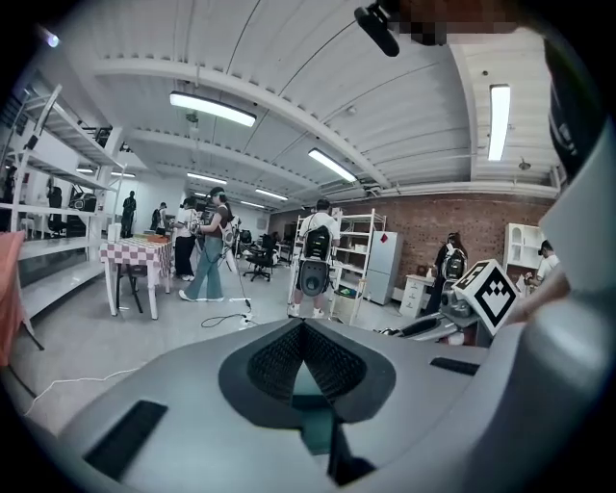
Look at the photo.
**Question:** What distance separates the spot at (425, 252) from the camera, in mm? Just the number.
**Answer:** 2551

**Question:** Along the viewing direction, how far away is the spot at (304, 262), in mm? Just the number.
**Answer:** 1695

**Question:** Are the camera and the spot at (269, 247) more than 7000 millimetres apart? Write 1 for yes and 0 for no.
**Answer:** 0

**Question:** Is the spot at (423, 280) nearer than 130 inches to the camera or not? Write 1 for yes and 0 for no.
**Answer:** 1

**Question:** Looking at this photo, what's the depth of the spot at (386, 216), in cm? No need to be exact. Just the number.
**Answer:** 331

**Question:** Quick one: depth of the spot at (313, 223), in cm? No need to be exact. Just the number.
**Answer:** 174

